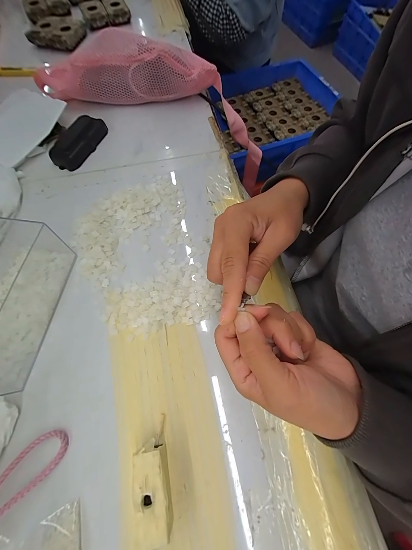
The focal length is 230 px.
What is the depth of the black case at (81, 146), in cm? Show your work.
Endpoints: (101, 119), (57, 166)
Physical size ≈ 10.6 cm
Size in the image = sqrt((101 - 57)^2 + (166 - 119)^2) = 64 px
Depth = focal length * physical size / size in the image = 230 * 10.6 / 64 = 38.1 cm
